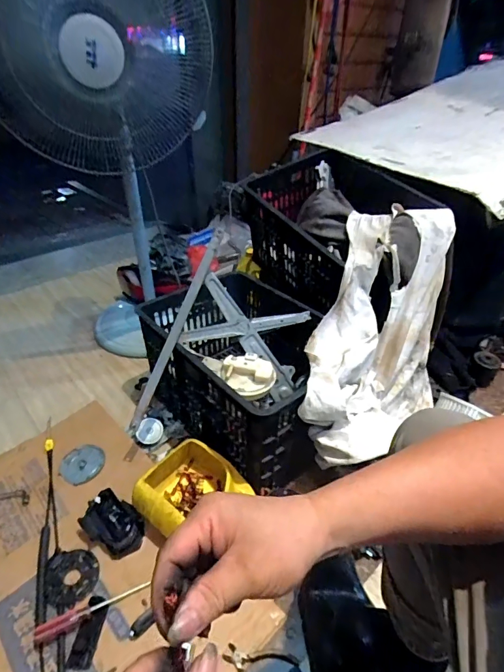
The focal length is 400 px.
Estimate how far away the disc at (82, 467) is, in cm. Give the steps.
Edge pixels: (59, 465), (104, 465)
Real size ~ 10.3 cm
Apparent size = 104 - 59 = 45 px
Distance = focal length * real size / apparent size = 400 * 10.3 / 45 = 91.6 cm
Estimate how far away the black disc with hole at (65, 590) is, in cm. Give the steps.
Edge pixels: (59, 550), (60, 612)
Real size ~ 11.0 cm
Apparent size = sqrt((60 - 59)**2 + (612 - 550)**2) = 62 px
Distance = focal length * real size / apparent size = 400 * 11.0 / 62 = 71.0 cm
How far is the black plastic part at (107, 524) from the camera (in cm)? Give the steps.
Edge pixels: (88, 504), (141, 546)
Real size ~ 12.9 cm
Apparent size = sqrt((141 - 88)**2 + (546 - 504)**2) = 68 px
Distance = focal length * real size / apparent size = 400 * 12.9 / 68 = 75.9 cm
